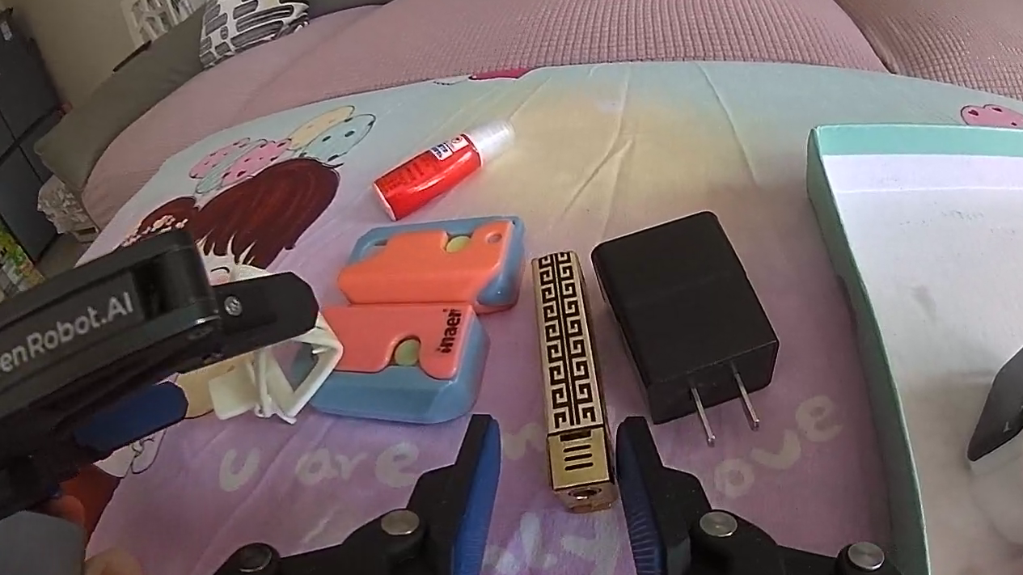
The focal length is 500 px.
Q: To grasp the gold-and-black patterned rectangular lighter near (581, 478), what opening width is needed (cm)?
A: Something like 1.5 cm.
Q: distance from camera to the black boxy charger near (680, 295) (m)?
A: It's 0.134 m away.
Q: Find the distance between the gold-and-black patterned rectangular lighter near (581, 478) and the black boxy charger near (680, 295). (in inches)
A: It comes to 2.2 in.
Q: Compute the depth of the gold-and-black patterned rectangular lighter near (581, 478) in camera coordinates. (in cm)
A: Maybe 11.8 cm.
